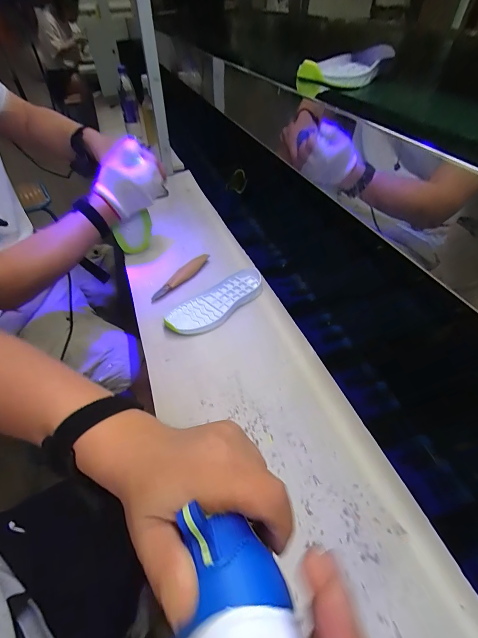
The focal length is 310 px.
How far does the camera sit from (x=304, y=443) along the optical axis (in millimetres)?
403

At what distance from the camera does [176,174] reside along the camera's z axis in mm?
994

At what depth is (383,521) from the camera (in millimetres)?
345

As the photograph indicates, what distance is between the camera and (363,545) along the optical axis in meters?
0.328

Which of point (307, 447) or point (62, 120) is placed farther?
point (62, 120)

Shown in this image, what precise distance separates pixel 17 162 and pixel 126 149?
21.48 inches

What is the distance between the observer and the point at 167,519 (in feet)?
0.557

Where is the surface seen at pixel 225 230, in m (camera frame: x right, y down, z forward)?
(-0.037, -0.224, 0.796)

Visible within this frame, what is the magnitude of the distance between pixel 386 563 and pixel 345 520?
49 mm

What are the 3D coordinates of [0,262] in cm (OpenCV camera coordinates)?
(-41.1, -9.7, 50.9)

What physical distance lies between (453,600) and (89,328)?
73.7cm

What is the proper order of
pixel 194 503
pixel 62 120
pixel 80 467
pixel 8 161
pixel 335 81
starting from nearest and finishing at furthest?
pixel 194 503 < pixel 80 467 < pixel 335 81 < pixel 62 120 < pixel 8 161

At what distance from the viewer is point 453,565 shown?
321 mm

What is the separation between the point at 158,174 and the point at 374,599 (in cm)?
67.3

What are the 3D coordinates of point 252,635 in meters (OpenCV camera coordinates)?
(0.005, 0.138, 0.130)

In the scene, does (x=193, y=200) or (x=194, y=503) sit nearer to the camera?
(x=194, y=503)

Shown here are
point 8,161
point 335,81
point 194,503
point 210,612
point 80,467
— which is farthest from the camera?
point 8,161

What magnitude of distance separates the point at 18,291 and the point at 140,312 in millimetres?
229

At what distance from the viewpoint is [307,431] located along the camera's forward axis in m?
0.414

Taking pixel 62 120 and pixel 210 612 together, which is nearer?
pixel 210 612

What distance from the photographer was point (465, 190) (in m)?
0.743

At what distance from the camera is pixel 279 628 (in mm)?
136

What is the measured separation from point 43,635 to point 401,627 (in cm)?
35.6
